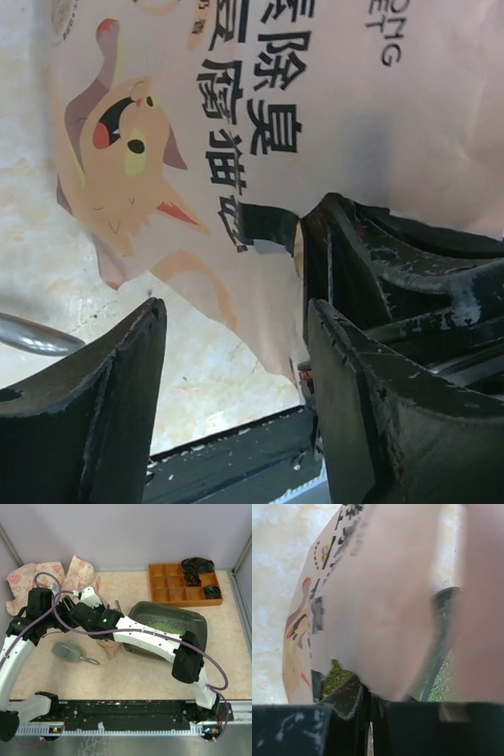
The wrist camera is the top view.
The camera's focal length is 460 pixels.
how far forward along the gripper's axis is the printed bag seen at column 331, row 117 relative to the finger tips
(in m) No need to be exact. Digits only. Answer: 0.06
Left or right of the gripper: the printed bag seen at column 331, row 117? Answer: right
